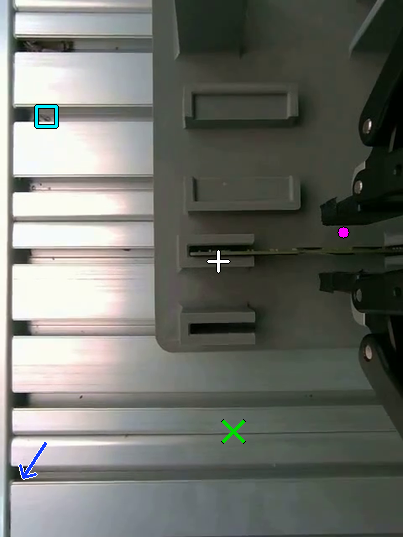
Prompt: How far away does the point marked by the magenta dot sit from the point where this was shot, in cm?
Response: 17.7 cm

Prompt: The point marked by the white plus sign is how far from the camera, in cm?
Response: 16.0 cm

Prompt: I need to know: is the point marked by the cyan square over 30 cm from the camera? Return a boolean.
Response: false

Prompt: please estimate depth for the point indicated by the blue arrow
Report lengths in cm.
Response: 18.5 cm

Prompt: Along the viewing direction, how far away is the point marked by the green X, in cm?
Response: 18.3 cm

